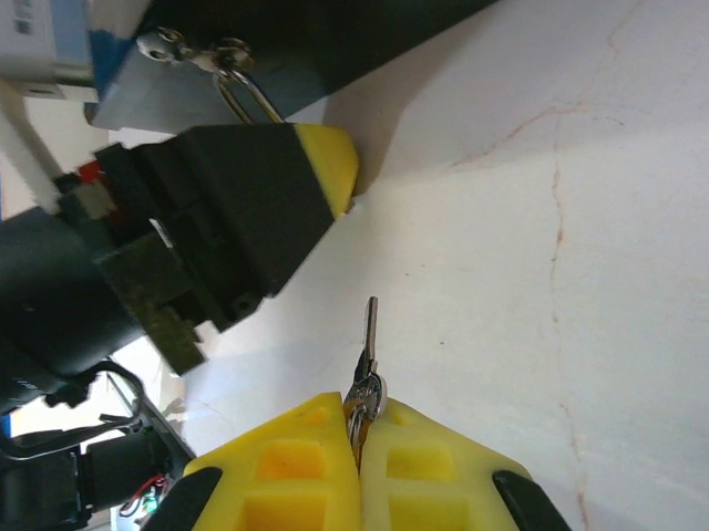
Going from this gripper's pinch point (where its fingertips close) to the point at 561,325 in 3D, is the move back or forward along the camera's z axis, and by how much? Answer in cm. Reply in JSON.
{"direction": "forward", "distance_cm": 2.6}

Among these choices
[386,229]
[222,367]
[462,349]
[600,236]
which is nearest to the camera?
[600,236]

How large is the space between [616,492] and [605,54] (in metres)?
0.112

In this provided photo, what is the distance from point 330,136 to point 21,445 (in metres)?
0.402

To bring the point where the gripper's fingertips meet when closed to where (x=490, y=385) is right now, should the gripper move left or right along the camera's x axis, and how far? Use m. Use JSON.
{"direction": "right", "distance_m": 0.043}

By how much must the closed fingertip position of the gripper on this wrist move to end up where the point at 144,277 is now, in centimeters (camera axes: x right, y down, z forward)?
(-5.7, -3.1, 2.2)

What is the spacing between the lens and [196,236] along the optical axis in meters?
0.131

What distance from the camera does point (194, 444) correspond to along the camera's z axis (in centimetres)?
37.3

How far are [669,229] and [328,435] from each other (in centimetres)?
8.9

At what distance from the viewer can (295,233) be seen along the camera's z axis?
0.483 feet

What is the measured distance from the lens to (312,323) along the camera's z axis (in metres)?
0.219

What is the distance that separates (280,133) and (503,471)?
0.115 metres

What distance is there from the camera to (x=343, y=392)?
0.200 meters

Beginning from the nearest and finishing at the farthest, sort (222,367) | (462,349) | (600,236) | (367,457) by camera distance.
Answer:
(367,457), (600,236), (462,349), (222,367)

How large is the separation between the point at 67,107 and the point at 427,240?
2.243ft

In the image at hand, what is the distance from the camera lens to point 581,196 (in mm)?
115

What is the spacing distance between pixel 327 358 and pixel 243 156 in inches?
4.42

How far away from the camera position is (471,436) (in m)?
0.145

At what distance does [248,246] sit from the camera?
13.7 cm

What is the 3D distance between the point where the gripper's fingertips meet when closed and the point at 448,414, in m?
0.070

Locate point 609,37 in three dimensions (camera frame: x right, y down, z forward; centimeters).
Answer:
(6.4, -5.7, 10.8)

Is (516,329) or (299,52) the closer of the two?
(516,329)

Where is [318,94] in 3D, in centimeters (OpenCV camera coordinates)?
(-1.6, -7.9, 20.0)

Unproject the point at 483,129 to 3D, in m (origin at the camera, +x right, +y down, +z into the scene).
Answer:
(0.042, -0.043, 0.137)

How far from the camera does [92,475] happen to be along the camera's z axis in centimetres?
38.9

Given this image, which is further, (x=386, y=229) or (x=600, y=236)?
(x=386, y=229)

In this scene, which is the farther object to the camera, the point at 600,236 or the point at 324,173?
the point at 324,173
